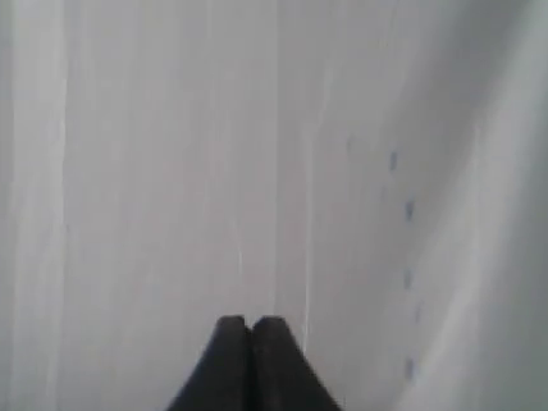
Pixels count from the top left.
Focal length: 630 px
Question: If I'm looking through this camera, how far away is the surface at 473,49? [centimetres] No need to be exact. Don't use digits.
Answer: fifty-nine centimetres

Question: Under 150 centimetres from the camera, the surface at 435,392? (yes/no)
Answer: yes

Question: How far off is the surface at 236,252 from whoever took this picture? [centimetres] No need to be exact. Don't use digits.
Answer: sixty-five centimetres

Question: Give me the range from the camera to the surface at 310,197. [centimetres] No need to be exact. Don't use digits.
Answer: sixty-three centimetres

